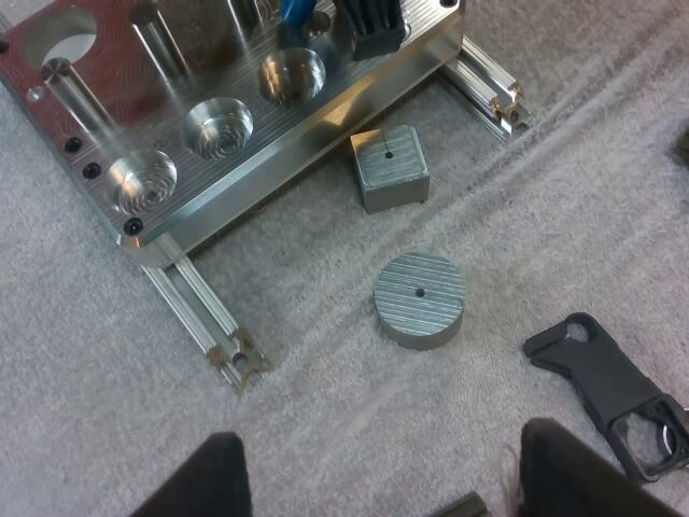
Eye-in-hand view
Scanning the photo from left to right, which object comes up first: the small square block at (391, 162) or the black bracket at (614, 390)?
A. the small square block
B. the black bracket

A

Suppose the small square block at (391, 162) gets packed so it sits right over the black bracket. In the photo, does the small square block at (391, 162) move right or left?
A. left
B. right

B

